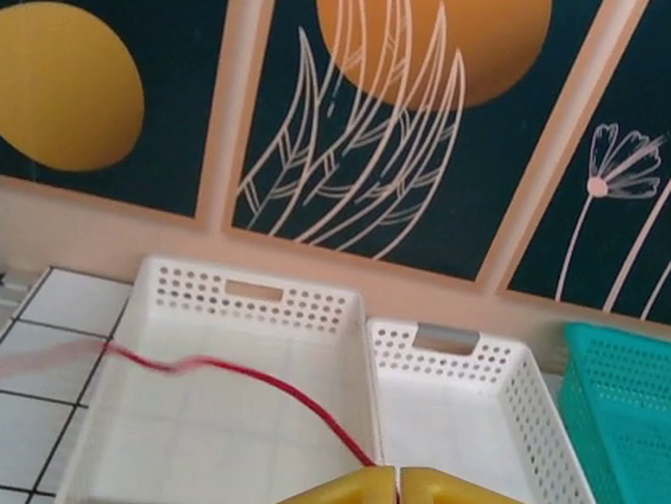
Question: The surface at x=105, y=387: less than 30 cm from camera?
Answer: no

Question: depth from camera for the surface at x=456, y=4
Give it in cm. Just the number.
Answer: 61.2

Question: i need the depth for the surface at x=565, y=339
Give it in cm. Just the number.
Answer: 83.7

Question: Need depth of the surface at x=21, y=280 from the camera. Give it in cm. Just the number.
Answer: 78.3

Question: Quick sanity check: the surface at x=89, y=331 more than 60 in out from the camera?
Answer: no

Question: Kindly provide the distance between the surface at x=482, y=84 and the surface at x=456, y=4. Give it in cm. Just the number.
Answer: 8.5

